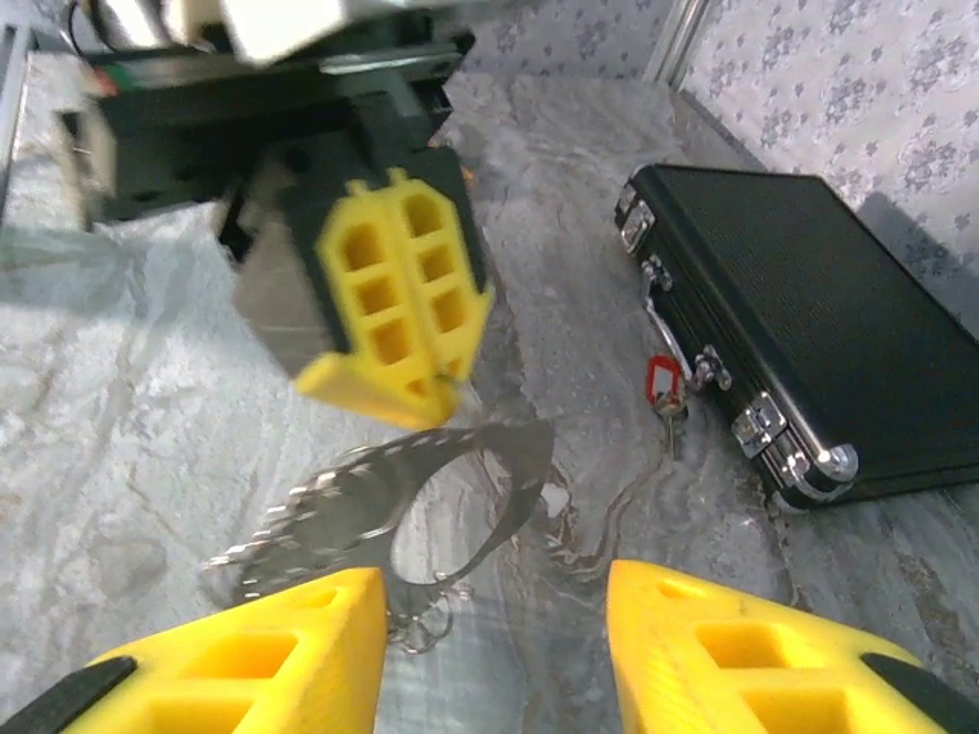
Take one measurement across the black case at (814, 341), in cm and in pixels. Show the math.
Real size: about 30.0 cm
Opposite edges: (679, 166), (928, 488)
Size in pixels = sqrt((928 - 679)^2 + (488 - 166)^2) = 407 px
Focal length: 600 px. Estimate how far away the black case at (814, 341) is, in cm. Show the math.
Depth = focal length * real size / size in pixels = 600 * 30.0 / 407 = 44.2 cm
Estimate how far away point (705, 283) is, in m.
0.42
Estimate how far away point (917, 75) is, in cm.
54.7
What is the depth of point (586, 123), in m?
0.67
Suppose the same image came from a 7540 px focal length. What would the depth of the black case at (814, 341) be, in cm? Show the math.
Depth = focal length * real size / size in pixels = 7540 * 30.0 / 407 = 555.8 cm
